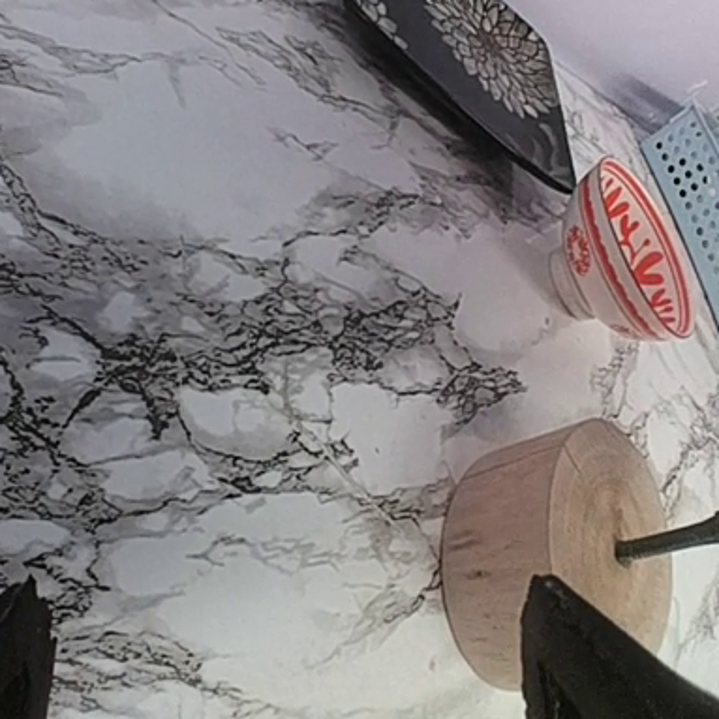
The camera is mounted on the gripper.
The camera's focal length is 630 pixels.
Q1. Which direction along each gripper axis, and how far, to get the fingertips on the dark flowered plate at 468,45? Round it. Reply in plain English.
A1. 5 in right, 3 in up and 15 in forward.

